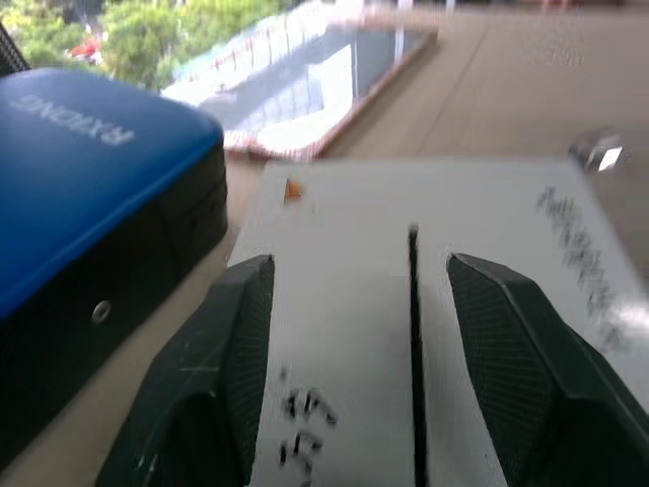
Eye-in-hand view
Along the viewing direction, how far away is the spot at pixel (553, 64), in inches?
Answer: 19.6 inches.
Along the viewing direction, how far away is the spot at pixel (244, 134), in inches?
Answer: 17.3 inches.
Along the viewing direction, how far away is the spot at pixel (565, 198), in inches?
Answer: 5.6 inches.
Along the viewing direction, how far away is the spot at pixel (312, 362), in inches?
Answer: 4.1 inches.
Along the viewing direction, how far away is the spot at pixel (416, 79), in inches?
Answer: 20.1 inches.
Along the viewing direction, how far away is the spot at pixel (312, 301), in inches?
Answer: 4.6 inches.
